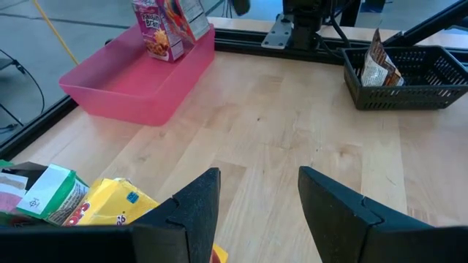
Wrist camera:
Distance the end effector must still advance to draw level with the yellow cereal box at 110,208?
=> 39 millimetres ahead.
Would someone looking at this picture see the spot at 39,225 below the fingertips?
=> Yes.
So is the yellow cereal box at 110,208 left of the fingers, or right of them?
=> I'd say left.
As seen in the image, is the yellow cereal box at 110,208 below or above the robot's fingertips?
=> The yellow cereal box at 110,208 appears below the robot's fingertips in the image.
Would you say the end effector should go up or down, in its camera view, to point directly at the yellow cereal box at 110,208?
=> The gripper should go down.
